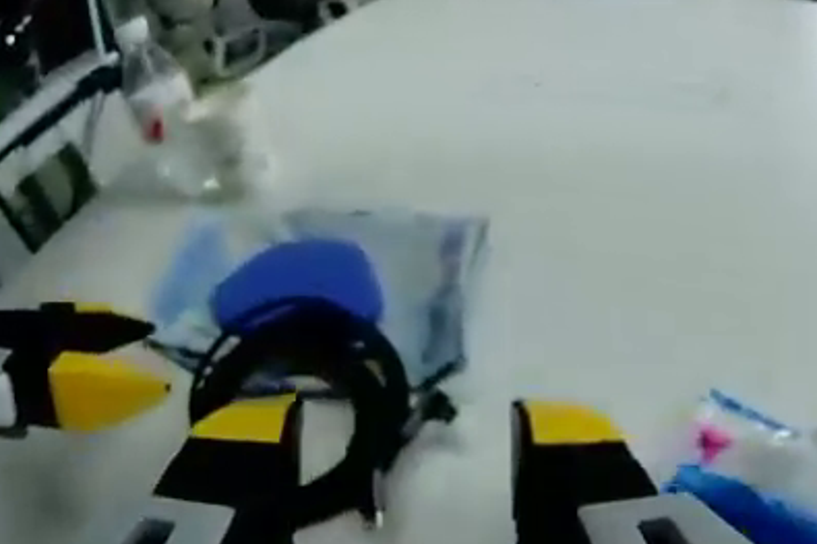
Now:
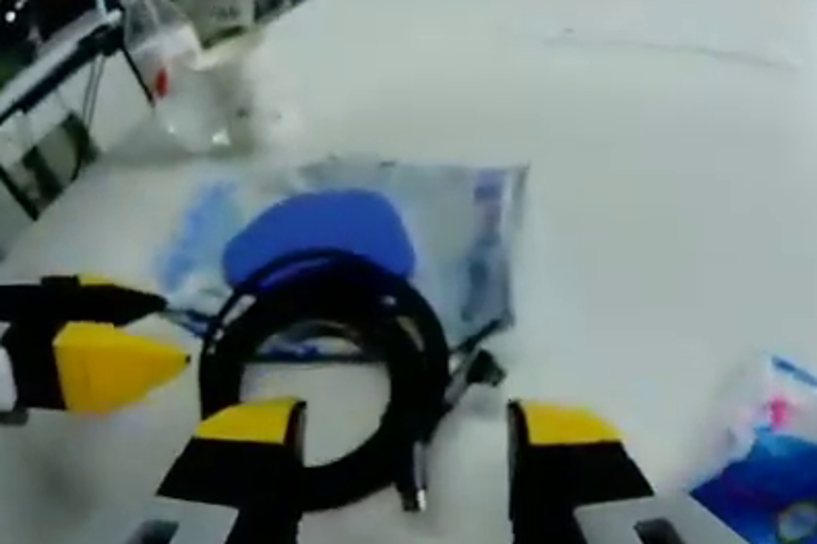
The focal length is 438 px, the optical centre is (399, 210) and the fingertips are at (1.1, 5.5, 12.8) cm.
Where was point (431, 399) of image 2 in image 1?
[391, 432]
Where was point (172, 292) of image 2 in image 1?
[164, 327]
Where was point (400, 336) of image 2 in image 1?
[365, 374]
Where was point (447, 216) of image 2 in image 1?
[414, 265]
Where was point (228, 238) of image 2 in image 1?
[217, 282]
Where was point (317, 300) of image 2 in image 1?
[294, 343]
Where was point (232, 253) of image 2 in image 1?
[221, 296]
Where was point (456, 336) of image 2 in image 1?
[416, 376]
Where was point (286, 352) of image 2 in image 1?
[266, 388]
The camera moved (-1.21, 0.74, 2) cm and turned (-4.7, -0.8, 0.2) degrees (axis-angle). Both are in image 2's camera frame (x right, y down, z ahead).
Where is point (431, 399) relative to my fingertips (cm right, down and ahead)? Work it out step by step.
Match in image 1: (391, 432)
Lens distortion: too large to triangulate
Depth: about 13.9 cm
Right of the camera: about 1.1 cm
Down from the camera: about 6.4 cm
From the fingertips = (right, down, depth) - fingertips = (1.1, 6.4, 13.9) - (1.1, 5.5, 12.8) = (0.0, 0.9, 1.1) cm
Is that point where the fingertips would close? maybe
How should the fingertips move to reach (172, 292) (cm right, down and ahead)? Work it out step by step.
Match in image 1: (164, 327)
Lens distortion: too large to triangulate
Depth: about 22.7 cm
Right of the camera: about -13.2 cm
Down from the camera: about 4.8 cm
From the fingertips = (right, down, depth) - fingertips = (-13.2, 4.8, 22.7) - (1.1, 5.5, 12.8) = (-14.3, -0.7, 9.9) cm
Is that point where the fingertips would close? no
